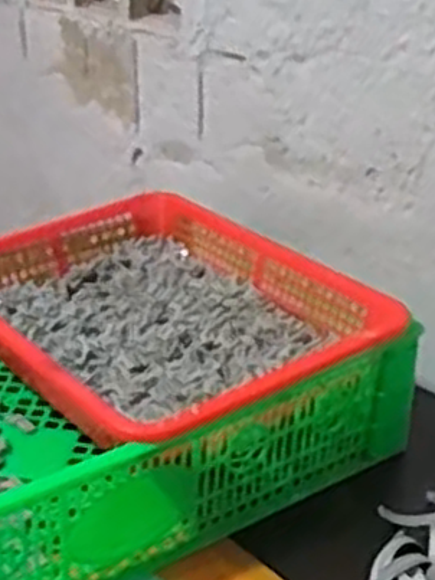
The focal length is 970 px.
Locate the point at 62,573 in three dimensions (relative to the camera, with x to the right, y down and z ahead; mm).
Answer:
(-89, 163, 537)

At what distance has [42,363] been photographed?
0.565 m

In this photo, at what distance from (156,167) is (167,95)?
0.251 ft

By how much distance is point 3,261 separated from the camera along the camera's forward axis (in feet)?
2.495

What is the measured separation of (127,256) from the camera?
80.1 cm

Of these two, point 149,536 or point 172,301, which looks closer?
point 149,536

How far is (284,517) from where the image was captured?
24.40 inches

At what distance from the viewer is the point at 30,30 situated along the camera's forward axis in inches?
41.17

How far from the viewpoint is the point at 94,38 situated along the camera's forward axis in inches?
39.13

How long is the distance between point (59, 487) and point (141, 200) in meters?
0.371

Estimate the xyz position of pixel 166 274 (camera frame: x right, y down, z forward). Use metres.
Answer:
(-0.041, -0.012, 0.780)

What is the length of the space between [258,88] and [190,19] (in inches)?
4.06

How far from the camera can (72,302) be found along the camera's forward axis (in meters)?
0.763

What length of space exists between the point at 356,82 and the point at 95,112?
364 millimetres

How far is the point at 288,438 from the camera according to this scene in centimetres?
62.2

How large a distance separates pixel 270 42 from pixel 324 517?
393mm

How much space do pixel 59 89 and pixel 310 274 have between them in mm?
474

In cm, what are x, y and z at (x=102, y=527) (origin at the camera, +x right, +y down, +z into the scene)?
(-6.6, 13.6, 54.0)

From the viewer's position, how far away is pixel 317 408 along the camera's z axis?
62.9cm
